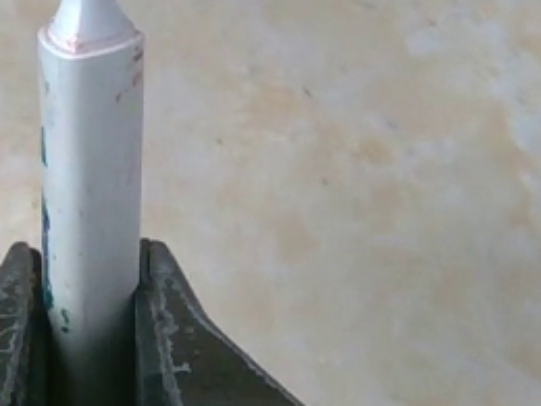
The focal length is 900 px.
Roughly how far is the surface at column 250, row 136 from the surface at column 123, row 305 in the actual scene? Approximately 27.2 centimetres
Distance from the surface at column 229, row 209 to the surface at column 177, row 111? Approximately 5.4 centimetres
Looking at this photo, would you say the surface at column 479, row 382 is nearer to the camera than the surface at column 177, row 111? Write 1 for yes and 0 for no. 1
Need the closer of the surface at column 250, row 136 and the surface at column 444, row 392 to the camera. The surface at column 444, row 392
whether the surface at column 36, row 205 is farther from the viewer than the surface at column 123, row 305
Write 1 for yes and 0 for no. 1
